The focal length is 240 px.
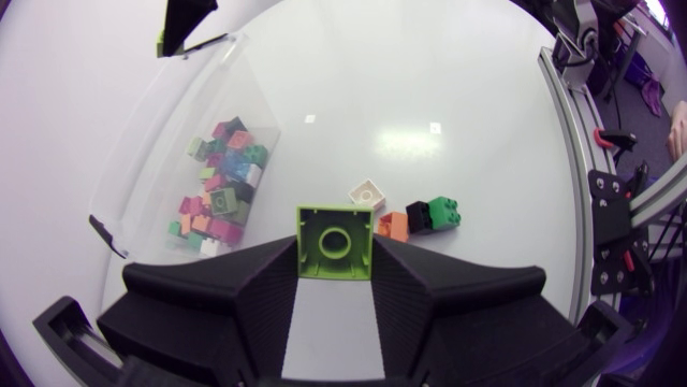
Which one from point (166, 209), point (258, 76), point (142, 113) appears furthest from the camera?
point (258, 76)

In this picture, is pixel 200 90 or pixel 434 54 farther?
pixel 434 54

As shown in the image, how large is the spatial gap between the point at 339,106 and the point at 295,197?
162 millimetres

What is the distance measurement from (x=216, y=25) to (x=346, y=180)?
2.407 feet

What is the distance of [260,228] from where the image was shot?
32.0cm

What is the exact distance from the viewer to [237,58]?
0.254m

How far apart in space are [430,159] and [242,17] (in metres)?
0.866

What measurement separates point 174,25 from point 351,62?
1.110ft

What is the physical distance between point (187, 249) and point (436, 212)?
0.891 feet

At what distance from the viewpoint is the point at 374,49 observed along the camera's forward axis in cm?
43.1

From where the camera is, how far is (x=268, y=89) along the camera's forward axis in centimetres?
45.7

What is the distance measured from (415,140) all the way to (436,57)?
0.195 metres

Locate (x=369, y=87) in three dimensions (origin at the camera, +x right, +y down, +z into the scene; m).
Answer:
(0.061, -0.146, 0.384)

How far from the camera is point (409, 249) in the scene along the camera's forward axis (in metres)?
0.075

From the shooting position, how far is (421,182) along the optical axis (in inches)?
11.37

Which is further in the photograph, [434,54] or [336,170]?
[434,54]

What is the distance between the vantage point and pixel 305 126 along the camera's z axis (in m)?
0.382

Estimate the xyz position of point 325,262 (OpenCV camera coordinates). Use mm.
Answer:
(-3, 38, 102)

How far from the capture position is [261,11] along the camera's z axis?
820mm

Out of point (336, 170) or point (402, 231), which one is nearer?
point (402, 231)

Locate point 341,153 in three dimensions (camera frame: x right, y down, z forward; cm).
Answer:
(1.2, -3.1, 33.9)

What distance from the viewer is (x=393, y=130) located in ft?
1.094

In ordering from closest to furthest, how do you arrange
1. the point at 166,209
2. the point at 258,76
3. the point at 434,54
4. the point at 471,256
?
the point at 166,209 < the point at 471,256 < the point at 434,54 < the point at 258,76
